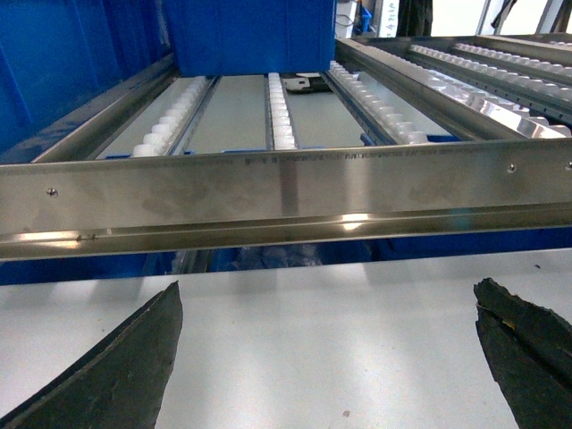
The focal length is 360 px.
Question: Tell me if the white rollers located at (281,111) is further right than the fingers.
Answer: no

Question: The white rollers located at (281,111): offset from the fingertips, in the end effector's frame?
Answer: left 2.2 centimeters; down 5.4 centimeters; forward 44.2 centimeters

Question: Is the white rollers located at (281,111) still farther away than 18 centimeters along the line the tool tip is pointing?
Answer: yes

